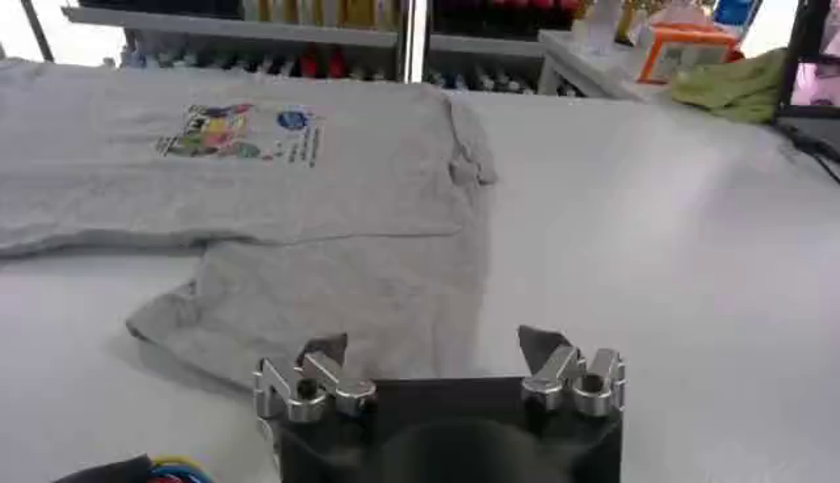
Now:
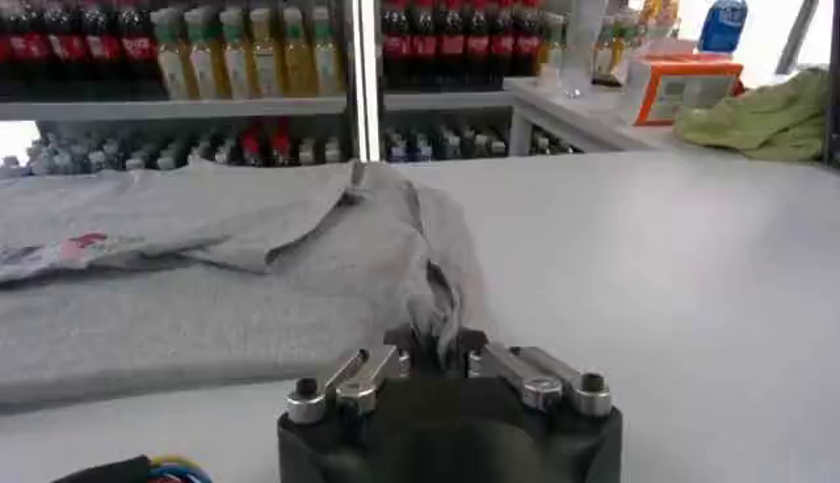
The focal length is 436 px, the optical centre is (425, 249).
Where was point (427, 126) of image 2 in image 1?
[466, 68]
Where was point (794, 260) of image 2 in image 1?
[684, 168]
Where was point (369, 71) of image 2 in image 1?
[419, 11]
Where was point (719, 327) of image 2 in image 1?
[614, 188]
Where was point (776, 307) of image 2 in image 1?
[654, 185]
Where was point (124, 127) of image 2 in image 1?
[200, 42]
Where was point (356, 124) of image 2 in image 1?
[403, 59]
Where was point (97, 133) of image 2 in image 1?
[178, 44]
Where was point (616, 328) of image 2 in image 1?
[555, 181]
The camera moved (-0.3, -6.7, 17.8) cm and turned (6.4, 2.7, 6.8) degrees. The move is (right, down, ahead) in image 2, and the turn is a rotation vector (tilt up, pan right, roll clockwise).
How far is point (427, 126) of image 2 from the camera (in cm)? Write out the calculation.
Same point in image 1: (466, 68)
Lens distortion: small
Without the rotation = (466, 68) rotated by (-6.4, -2.7, -6.8) degrees = (426, 121)
Disparity in y = 121 - 126 = -5 px, too small to triangulate
Estimated depth ≈ 121.1 cm
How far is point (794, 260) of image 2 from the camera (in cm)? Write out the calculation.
Same point in image 1: (684, 168)
Lens distortion: small
Without the rotation = (684, 168) rotated by (-6.4, -2.7, -6.8) degrees = (645, 191)
Disparity in x = 645 - 794 = -149 px
Pixels from centre = 645 - 425 = 220 px
Depth = (focal length · move right - pixels from centre · move ahead) / disparity = (436 · (-0.3) - 220 · 17.8) / (-149) = (-130.8 - 3916) / (-149) = -4046.8 / (-149) = 27.2 cm
